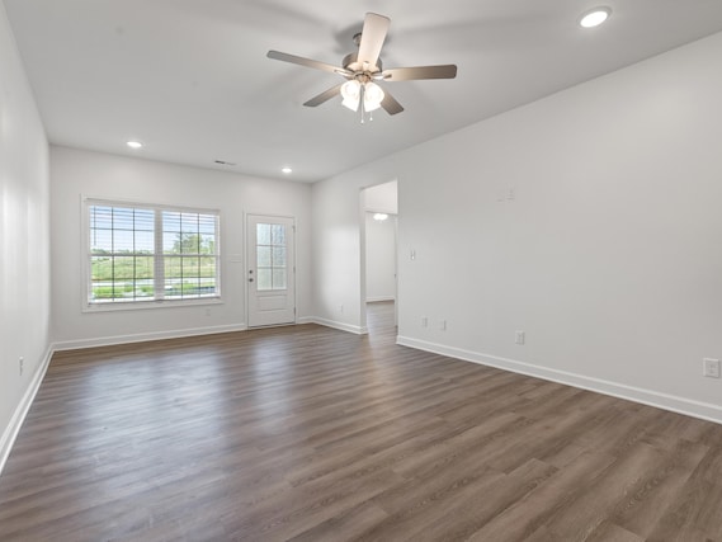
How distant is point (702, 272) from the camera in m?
2.65

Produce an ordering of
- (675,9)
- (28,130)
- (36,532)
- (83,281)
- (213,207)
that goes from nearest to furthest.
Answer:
(36,532) < (675,9) < (28,130) < (83,281) < (213,207)

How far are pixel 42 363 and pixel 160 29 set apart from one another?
12.1ft

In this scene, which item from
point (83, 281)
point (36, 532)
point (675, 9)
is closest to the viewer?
point (36, 532)

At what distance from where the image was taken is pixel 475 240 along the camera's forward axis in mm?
4269

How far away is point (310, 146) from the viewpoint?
508 centimetres

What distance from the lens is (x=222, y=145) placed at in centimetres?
506

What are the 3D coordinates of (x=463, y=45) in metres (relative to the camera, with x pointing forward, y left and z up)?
(2.74, -0.77, 1.70)

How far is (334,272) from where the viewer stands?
684 centimetres

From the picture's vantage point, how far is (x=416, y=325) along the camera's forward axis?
16.6ft

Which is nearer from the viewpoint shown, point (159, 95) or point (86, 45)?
point (86, 45)

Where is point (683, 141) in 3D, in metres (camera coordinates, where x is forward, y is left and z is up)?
(2.72, -2.45, 0.98)

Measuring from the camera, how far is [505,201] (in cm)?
395

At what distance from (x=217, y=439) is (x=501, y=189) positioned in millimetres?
3533

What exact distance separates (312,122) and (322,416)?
3161 mm

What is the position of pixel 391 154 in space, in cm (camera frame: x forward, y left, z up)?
(543, -46, 173)

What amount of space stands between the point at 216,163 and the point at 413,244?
3.43 metres

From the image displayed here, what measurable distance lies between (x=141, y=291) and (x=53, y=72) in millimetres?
3354

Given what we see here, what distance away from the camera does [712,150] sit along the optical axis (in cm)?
259

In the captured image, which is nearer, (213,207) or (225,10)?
(225,10)

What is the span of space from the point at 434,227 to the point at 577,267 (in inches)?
72.9

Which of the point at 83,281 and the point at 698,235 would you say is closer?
the point at 698,235

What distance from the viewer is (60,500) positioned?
1862 millimetres
